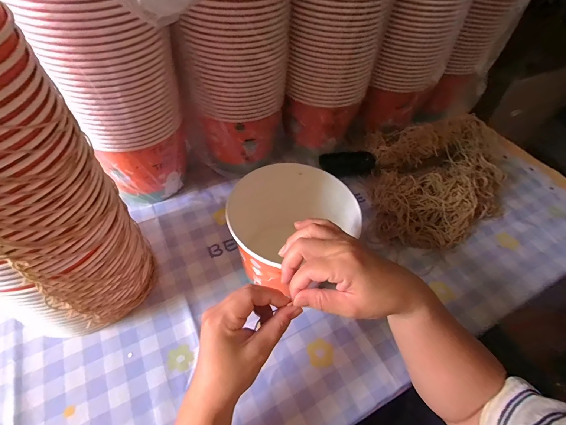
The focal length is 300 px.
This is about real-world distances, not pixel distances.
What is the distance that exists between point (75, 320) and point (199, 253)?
179 mm

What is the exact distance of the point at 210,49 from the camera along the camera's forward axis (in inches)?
15.70

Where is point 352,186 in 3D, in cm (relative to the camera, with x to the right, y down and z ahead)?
(14.3, -5.3, 61.2)

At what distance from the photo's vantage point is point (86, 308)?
34.2 centimetres

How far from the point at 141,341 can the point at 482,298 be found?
1.647ft

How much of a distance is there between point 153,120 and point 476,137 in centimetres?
62.0

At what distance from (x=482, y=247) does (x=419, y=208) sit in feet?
0.460

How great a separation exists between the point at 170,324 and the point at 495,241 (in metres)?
0.569

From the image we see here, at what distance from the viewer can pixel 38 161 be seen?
228 millimetres

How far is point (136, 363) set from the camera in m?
0.370

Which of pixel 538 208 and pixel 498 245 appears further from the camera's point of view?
pixel 538 208

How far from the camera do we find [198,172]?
58.0 cm

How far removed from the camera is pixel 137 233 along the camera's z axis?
407 mm

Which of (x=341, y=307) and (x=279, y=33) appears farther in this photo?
(x=279, y=33)

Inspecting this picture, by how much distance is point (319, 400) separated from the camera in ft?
1.181

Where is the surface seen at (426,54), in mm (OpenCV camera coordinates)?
(258, -283, 533)

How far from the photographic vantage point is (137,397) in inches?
13.70

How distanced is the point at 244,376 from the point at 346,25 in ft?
1.532

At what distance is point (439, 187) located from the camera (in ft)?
1.759

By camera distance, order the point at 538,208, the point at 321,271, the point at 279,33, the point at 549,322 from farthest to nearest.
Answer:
the point at 549,322, the point at 538,208, the point at 279,33, the point at 321,271

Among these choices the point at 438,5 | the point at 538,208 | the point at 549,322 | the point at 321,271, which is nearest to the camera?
the point at 321,271

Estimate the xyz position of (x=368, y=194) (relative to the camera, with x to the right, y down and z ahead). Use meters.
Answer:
(0.166, -0.034, 0.574)

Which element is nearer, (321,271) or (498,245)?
(321,271)
